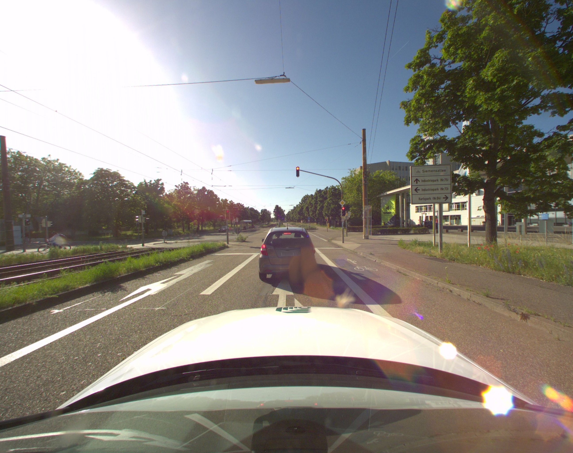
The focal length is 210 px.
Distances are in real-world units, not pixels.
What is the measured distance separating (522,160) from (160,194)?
51.5 m

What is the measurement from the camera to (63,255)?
12337mm

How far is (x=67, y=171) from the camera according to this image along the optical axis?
44078 millimetres

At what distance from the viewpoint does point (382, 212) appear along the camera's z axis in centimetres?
5244

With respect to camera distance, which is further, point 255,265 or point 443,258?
point 443,258

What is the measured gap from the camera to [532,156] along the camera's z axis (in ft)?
28.7

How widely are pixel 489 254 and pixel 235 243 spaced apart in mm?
17186

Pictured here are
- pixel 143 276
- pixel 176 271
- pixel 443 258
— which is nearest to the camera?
pixel 143 276

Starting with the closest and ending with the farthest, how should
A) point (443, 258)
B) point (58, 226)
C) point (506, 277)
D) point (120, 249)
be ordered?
point (506, 277) → point (443, 258) → point (120, 249) → point (58, 226)

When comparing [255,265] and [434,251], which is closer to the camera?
[255,265]

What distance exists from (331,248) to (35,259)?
640 inches

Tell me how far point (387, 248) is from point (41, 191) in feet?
211

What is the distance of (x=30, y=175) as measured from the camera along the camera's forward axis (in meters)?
38.7

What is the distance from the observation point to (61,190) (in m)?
44.4

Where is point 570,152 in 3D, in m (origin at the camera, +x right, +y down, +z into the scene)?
(10.25, -2.62, 7.85)

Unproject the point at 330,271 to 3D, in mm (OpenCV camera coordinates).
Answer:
(1354, 1541, 7254)

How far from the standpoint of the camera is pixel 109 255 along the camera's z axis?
45.6 ft

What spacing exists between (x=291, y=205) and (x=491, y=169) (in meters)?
65.2

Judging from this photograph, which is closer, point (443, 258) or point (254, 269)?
point (254, 269)

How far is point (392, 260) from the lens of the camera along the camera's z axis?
339 inches

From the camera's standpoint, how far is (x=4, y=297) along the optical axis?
3.97 metres

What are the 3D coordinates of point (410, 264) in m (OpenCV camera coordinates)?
(4.32, 1.40, 7.73)

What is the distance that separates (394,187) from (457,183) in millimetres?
46497
